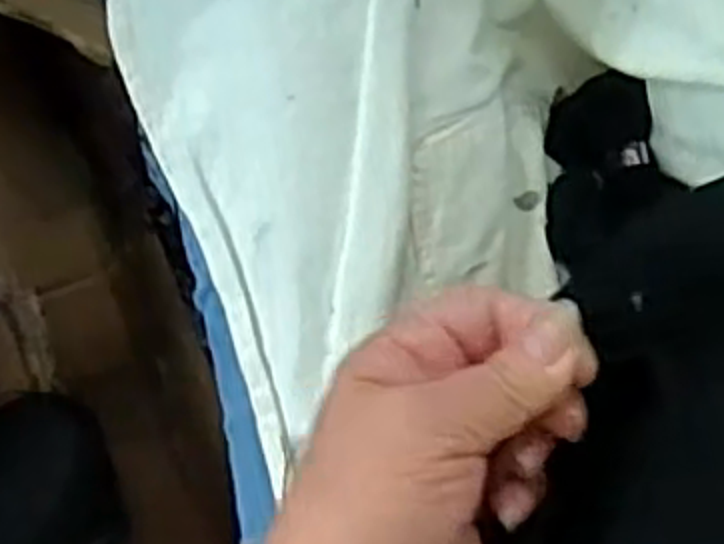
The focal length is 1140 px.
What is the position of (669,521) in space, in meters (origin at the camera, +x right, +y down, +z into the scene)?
(0.092, 0.074, 0.337)

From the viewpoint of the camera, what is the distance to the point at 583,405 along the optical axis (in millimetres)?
332

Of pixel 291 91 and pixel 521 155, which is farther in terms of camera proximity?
pixel 521 155

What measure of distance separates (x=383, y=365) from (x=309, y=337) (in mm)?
56

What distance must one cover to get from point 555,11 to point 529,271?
10.9 centimetres

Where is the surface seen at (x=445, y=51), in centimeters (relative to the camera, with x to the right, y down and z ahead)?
(2.8, -7.5, 38.3)

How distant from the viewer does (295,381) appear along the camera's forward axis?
38.5 cm

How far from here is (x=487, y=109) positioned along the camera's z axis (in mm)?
390

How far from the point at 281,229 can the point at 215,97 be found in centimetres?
4.7

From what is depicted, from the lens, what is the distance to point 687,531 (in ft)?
1.106

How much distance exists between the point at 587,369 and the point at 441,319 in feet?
0.151

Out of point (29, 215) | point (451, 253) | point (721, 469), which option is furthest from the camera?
point (29, 215)

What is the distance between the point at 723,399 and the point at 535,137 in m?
0.123

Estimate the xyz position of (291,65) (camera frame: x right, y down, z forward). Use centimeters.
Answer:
(-2.3, -6.7, 36.8)

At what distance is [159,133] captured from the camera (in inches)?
15.28

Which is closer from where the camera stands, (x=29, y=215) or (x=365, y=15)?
(x=365, y=15)

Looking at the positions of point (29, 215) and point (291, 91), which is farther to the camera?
point (29, 215)

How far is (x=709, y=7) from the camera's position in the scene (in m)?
0.368

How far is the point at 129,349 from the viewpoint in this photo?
26.35 inches

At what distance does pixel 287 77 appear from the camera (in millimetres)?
368

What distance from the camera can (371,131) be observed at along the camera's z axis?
1.202ft

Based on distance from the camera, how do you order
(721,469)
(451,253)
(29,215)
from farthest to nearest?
(29,215)
(451,253)
(721,469)

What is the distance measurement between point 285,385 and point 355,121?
91mm
